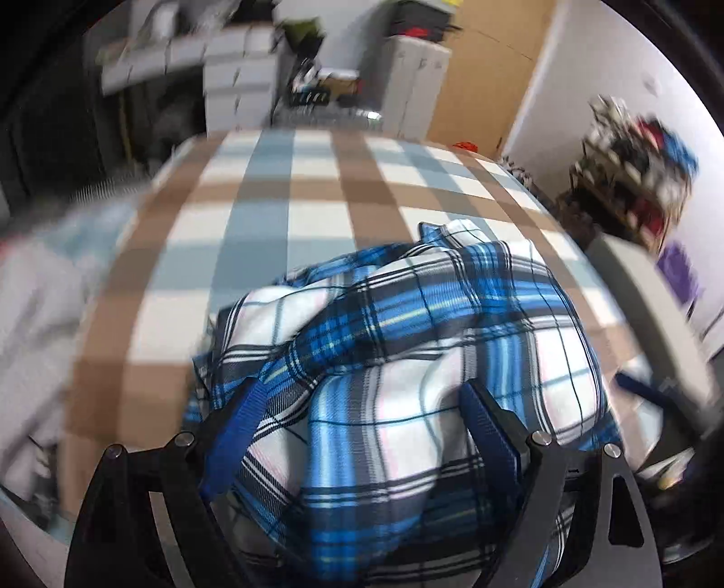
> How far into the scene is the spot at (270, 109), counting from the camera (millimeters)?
985 mm
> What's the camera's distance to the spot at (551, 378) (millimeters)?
111 mm
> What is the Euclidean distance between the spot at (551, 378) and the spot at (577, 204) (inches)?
59.4 in
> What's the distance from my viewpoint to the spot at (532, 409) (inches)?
4.1 in
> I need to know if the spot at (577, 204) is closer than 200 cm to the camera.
Yes
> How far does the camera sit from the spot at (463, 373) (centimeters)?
11.4 cm
